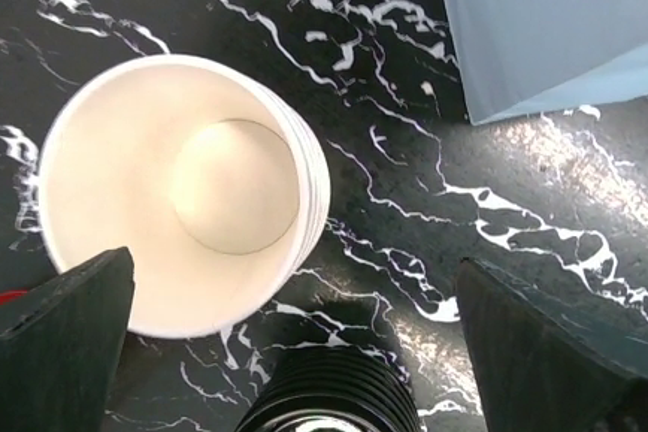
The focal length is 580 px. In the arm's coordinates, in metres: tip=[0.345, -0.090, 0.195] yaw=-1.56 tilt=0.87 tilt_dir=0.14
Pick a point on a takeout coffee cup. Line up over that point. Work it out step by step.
Takeout coffee cup: at (176, 162)
Going straight down, the gripper lands at: (311, 256)
Gap right in the image ≈ -0.072 m
Gap up in the image ≈ 0.032 m
Image right, in the arm's axes = (cos(yaw), sin(yaw)) = (cos(-1.56), sin(-1.56)) = (0.011, -1.000)
Image up, in the arm's axes = (-sin(yaw), cos(yaw)) = (1.000, 0.011)
Move = gap right · image right + gap up · image up = -0.072 · (0.011, -1.000) + 0.032 · (1.000, 0.011) = (0.031, 0.072) m
New position = tip + move = (0.345, -0.090) + (0.031, 0.072) = (0.376, -0.018) m
Length of the move = √(0.031² + 0.072²) = 0.078 m
Lined up to begin with (within 0.02 m)? 0.078 ≥ 0.02, so no
